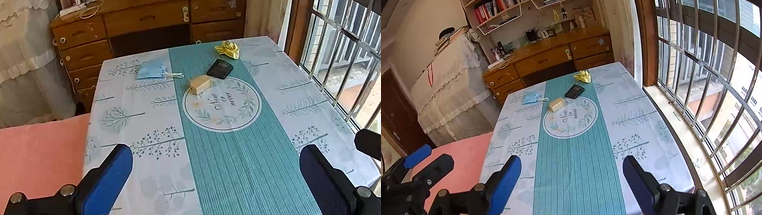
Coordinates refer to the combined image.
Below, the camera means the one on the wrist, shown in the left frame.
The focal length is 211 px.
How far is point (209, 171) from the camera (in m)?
0.40
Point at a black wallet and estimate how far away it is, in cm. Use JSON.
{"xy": [219, 69], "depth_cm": 63.6}
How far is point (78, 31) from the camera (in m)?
0.98
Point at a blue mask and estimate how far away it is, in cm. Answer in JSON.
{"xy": [149, 71], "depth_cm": 62.5}
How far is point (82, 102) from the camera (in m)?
1.27
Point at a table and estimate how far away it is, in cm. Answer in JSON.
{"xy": [334, 131], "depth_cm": 46.8}
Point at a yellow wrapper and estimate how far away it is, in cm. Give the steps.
Pixel: (228, 49)
Endpoints: (218, 45), (239, 53)
Apparent size = √((239 − 218)² + (53 − 45)²) = 22 px
Real size ≈ 7.6 cm
Distance from the camera = focal length × real size / apparent size = 211 × 7.6 / 22 = 72.9 cm
